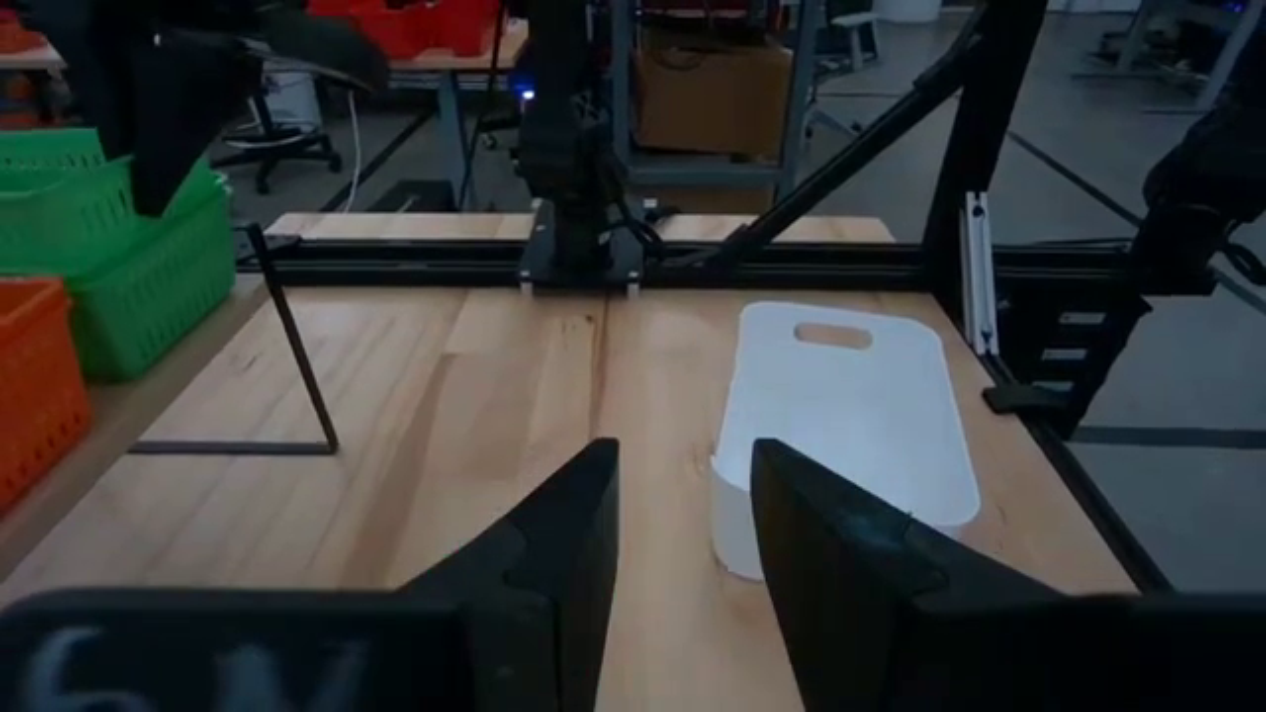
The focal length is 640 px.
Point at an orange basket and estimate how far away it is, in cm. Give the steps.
Pixel: (46, 414)
Endpoints: (45, 279), (45, 473)
Apparent size = 473 - 279 = 194 px
True size ≈ 7.5 cm
Depth = focal length × true size / apparent size = 640 × 7.5 / 194 = 24.7 cm
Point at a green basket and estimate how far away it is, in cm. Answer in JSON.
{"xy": [143, 299], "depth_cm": 28.9}
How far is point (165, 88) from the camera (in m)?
0.265
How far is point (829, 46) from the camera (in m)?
3.534
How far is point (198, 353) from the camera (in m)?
0.323
